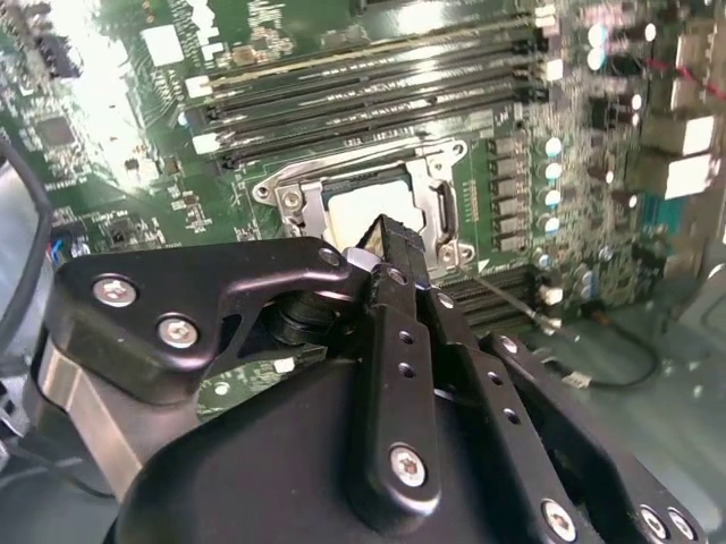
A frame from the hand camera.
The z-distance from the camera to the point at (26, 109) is 18.0cm.
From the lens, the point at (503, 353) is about 11.7cm away.
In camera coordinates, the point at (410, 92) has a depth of 20.1cm.
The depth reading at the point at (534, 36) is 19.3cm.
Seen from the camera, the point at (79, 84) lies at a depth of 18.0cm.
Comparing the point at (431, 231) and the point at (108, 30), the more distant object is the point at (431, 231).
